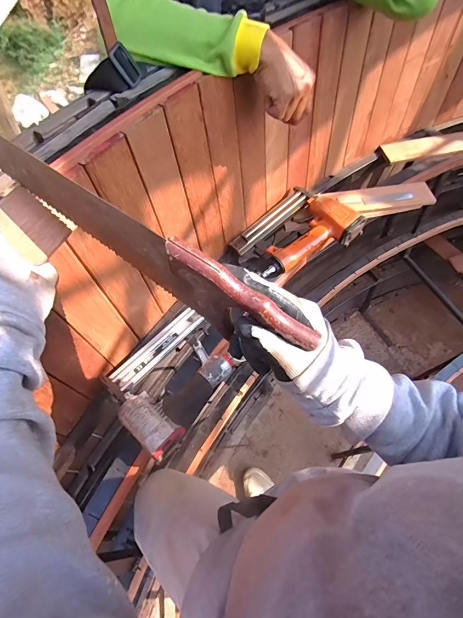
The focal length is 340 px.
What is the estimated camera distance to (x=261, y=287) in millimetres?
311

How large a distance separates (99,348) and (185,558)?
351 millimetres

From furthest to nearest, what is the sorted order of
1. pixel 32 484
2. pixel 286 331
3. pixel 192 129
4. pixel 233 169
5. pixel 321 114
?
pixel 321 114 → pixel 233 169 → pixel 192 129 → pixel 286 331 → pixel 32 484

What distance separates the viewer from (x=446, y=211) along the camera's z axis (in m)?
1.26

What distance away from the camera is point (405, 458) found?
13.79 inches

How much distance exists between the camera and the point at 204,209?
60.2 centimetres

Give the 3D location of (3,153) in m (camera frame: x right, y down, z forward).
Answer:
(-0.211, -0.143, 0.309)

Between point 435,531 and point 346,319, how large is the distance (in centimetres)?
140.3

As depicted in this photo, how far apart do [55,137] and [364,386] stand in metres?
0.45

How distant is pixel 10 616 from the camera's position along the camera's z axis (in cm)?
18.4

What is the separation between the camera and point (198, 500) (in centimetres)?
59.8

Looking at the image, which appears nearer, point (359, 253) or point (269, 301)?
point (269, 301)

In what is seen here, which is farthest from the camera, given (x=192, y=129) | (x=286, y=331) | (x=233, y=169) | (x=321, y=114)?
(x=321, y=114)

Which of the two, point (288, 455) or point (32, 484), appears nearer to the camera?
point (32, 484)

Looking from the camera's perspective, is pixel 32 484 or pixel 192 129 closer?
pixel 32 484

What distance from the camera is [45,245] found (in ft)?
1.14

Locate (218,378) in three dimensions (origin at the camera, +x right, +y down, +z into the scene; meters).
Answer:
(-0.022, 0.120, 0.573)

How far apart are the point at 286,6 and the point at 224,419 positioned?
83.9 centimetres

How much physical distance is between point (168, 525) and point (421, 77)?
1.11 meters

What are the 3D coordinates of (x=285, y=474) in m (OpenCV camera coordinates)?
(0.204, 0.625, 1.267)

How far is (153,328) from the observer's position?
2.137 feet

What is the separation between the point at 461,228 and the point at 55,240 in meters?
1.47

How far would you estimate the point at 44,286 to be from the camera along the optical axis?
0.32 m
